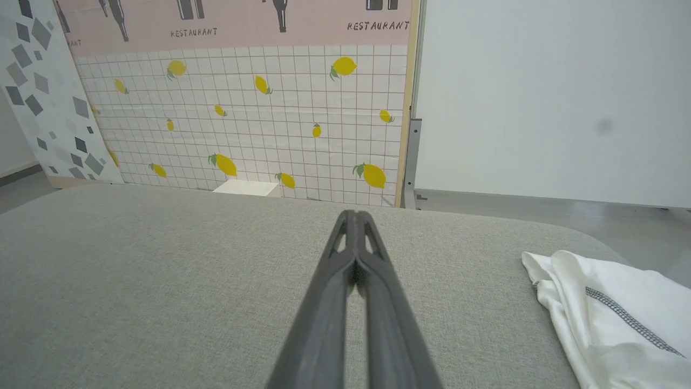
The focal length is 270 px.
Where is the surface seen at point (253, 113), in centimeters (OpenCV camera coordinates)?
(-32.8, -28.6, 94.9)

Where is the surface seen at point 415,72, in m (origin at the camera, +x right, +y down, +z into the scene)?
(0.216, -0.379, 0.830)

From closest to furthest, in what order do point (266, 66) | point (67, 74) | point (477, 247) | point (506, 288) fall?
point (506, 288) → point (477, 247) → point (266, 66) → point (67, 74)

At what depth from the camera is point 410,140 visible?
1.00 meters

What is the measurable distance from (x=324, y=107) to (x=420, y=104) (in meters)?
0.36

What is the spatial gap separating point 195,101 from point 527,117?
1197 mm

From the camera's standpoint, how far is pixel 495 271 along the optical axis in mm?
314

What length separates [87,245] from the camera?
0.36 m

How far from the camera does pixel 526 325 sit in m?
0.25

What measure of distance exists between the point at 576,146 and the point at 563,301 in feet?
3.15

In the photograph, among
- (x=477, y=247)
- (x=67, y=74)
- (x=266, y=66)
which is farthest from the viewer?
(x=67, y=74)

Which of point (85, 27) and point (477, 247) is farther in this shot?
point (85, 27)

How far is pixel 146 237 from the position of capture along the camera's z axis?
1.219 ft

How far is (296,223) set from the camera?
403mm

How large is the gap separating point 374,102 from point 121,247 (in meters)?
0.73

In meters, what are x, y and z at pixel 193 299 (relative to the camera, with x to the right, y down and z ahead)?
(-0.160, 0.110, 0.276)

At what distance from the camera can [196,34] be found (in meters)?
0.86

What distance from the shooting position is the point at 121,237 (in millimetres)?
374

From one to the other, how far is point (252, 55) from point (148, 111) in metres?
0.52

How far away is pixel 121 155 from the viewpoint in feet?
3.83

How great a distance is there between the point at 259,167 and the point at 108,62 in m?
0.69

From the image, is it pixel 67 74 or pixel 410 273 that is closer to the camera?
pixel 410 273

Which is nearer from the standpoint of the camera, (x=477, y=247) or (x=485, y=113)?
(x=477, y=247)
